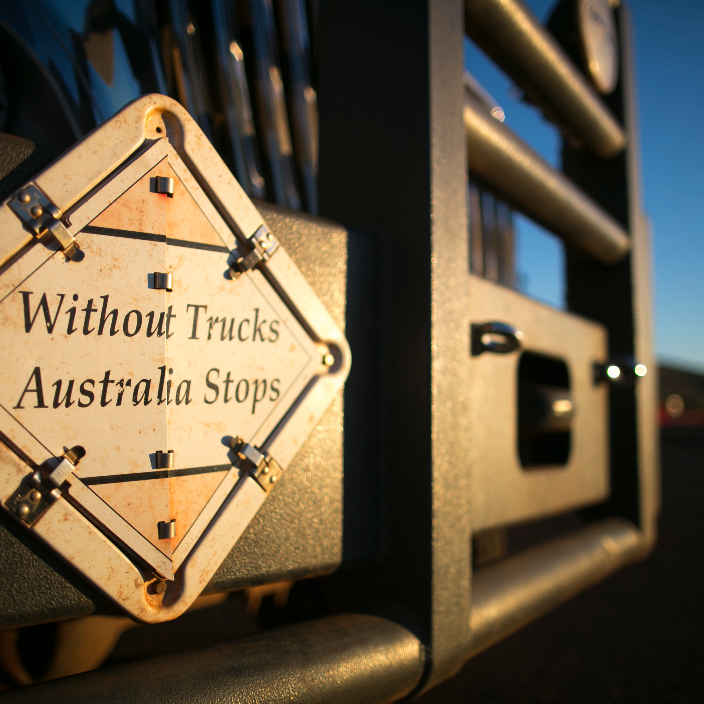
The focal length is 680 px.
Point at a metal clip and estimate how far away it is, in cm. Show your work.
Pixel: (43, 488)
Endpoints: (15, 514), (83, 447)
Size in the image = sqrt((83 - 15)**2 + (514 - 447)**2) = 95 px
True size ~ 6.2 cm
Depth = focal length * true size / size in the image = 680 * 6.2 / 95 = 44.4 cm
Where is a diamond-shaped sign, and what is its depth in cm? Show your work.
Pixel: (139, 362)
Endpoints: (117, 118), (178, 607)
Size in the image = sqrt((178 - 117)**2 + (607 - 118)**2) = 493 px
True size ~ 34.8 cm
Depth = focal length * true size / size in the image = 680 * 34.8 / 493 = 48.0 cm
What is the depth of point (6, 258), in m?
0.44
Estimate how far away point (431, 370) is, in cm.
60.6
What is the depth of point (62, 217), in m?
0.45
